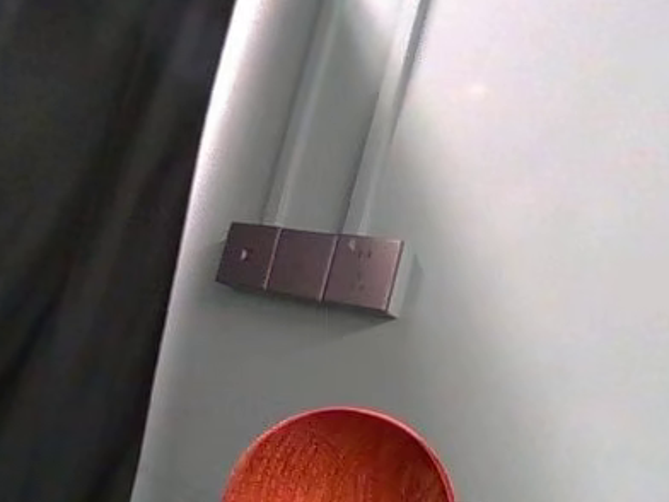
<question>the depth at the spot at pixel 130,381?</question>
<answer>0.865 meters</answer>
<question>Let me know whether the spot at pixel 354,185 is farther from the camera than 2 meters. (yes/no)</question>
<answer>no</answer>
<question>For this image, determine the depth of the spot at pixel 75,122.</question>
<answer>0.845 meters</answer>
